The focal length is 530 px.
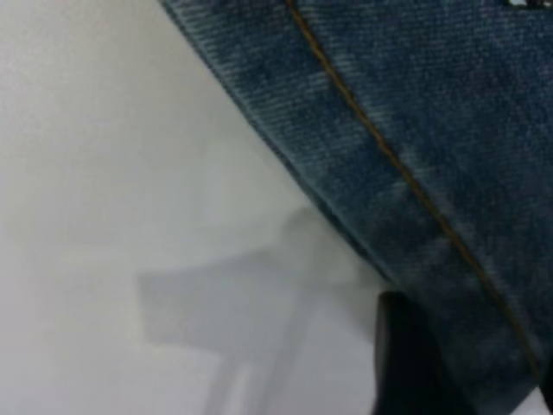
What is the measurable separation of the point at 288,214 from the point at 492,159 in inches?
1.88

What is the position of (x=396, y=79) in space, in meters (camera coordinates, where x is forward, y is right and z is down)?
(0.112, 0.024, -0.028)

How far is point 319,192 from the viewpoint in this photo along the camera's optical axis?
11.9 cm

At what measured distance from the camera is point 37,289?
0.429 feet

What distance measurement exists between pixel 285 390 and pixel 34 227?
77 mm

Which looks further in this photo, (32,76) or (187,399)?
(187,399)

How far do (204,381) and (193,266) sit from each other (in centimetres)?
3.7

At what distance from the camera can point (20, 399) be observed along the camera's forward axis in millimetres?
147

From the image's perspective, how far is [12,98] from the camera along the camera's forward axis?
0.11m

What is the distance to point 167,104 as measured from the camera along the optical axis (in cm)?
11.0

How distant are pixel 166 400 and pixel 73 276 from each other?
1.77 inches

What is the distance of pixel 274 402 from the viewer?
0.486 feet

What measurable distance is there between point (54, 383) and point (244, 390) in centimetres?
5.1

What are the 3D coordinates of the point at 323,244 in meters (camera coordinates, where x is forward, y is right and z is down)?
(0.127, 0.010, 0.007)

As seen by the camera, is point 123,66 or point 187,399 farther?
point 187,399

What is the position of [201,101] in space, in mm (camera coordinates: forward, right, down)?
(110, -17, -23)

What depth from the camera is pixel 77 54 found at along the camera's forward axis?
10.7 cm

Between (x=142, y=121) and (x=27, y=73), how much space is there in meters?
0.02

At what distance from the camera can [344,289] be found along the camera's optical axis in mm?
133

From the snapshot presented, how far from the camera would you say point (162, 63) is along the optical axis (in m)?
0.11
